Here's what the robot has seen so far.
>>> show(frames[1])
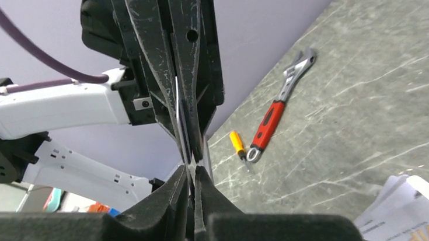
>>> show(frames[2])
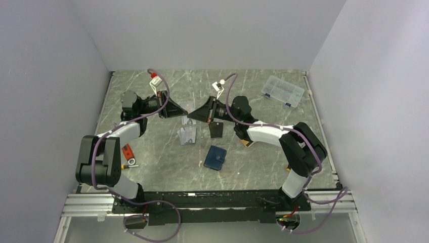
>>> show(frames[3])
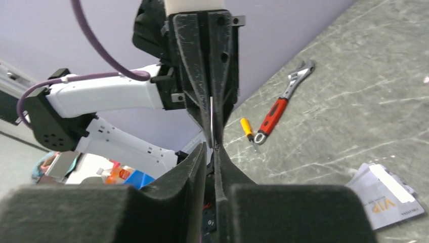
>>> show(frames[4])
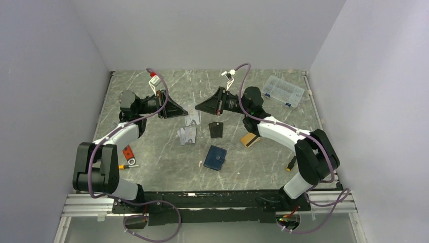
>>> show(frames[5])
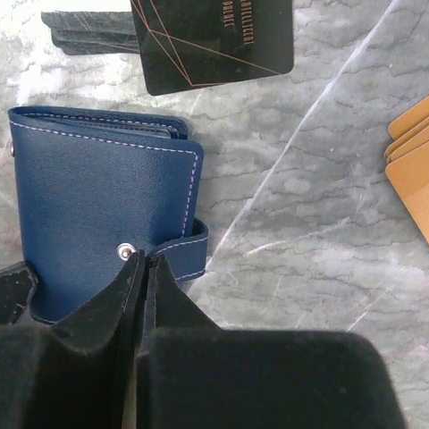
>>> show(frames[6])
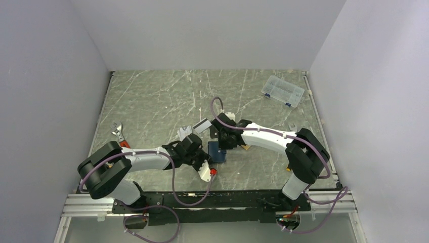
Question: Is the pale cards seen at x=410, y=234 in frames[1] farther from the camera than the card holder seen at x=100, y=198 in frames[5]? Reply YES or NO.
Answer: YES

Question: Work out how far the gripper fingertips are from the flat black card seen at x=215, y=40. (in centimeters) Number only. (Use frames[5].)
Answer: 8.4

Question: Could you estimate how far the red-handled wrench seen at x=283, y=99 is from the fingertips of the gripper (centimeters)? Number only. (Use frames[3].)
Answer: 44.5

